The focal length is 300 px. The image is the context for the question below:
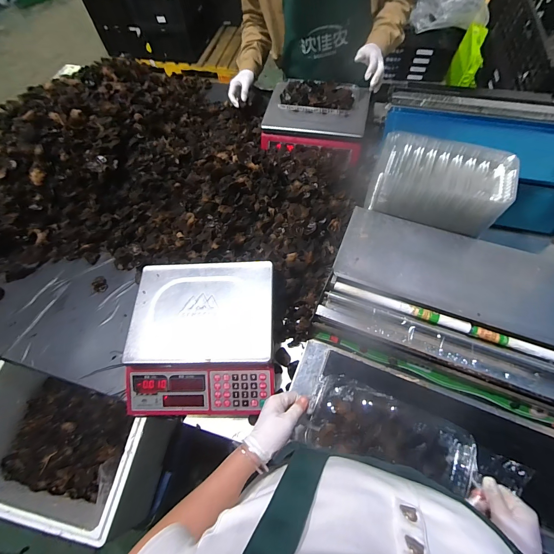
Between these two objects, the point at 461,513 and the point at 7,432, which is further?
the point at 7,432

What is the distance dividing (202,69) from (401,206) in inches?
93.41

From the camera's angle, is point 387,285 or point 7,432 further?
point 7,432

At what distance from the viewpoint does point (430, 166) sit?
581 mm

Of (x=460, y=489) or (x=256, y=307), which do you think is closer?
(x=460, y=489)

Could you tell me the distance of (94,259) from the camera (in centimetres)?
81.1

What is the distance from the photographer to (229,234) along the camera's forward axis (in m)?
0.735

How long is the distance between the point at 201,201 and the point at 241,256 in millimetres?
176

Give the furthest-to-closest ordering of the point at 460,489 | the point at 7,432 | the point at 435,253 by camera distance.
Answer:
the point at 7,432 > the point at 435,253 > the point at 460,489

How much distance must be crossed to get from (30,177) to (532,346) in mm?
1152

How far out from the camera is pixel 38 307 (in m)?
0.754

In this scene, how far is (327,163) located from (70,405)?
119.6cm

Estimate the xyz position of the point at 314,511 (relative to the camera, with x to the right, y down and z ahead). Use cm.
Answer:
(3.1, 19.3, 24.7)

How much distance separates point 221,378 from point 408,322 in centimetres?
36.4

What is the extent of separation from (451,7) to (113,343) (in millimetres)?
2156

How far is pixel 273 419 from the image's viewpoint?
0.445 m

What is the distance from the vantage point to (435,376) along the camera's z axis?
518 millimetres

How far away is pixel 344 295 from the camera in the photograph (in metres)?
0.550

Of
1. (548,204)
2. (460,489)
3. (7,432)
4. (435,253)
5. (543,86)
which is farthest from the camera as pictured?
(7,432)

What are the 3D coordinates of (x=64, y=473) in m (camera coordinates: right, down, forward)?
(-0.682, 0.630, 0.964)

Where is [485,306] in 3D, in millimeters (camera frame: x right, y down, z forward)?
(368, 53, 530)

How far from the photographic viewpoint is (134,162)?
768 mm

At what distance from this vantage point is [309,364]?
55.6cm
